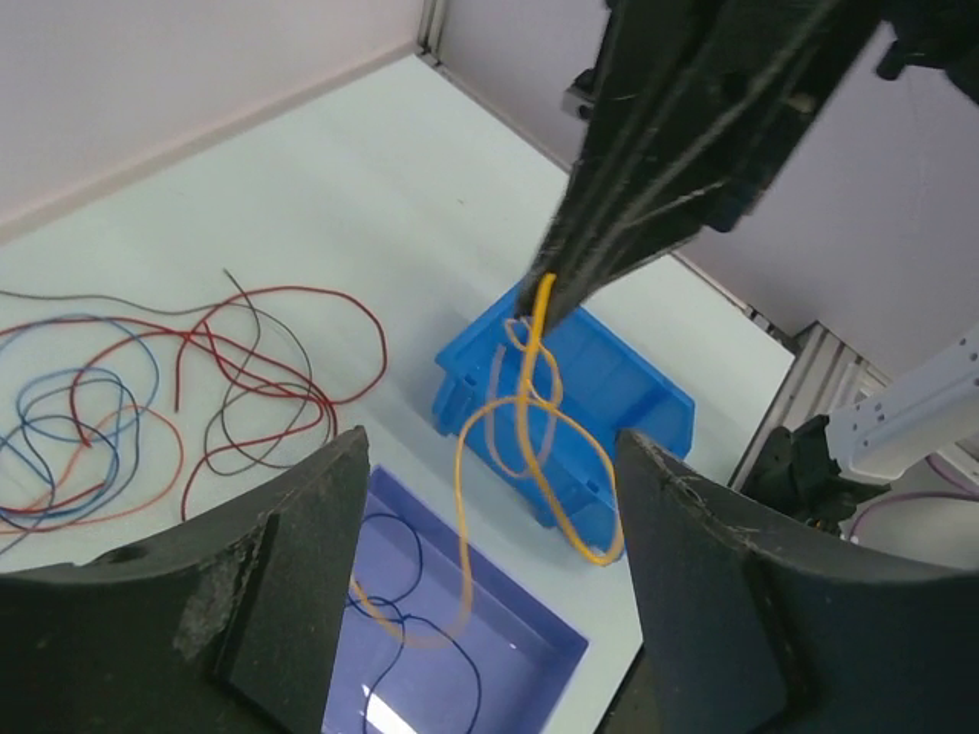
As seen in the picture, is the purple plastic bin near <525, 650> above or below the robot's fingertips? below
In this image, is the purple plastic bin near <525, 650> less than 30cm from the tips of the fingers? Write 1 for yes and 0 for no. 0
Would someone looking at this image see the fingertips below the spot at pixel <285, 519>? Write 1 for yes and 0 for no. 0
